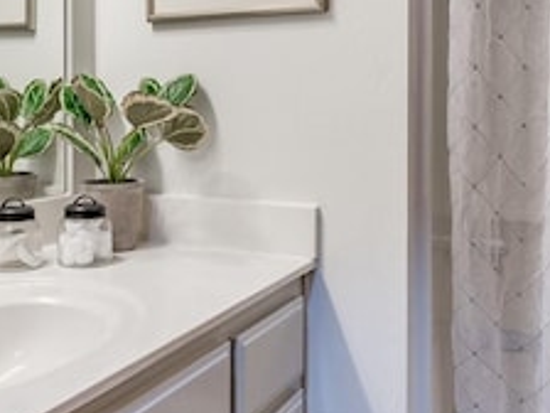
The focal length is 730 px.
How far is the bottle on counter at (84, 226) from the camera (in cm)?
134.2
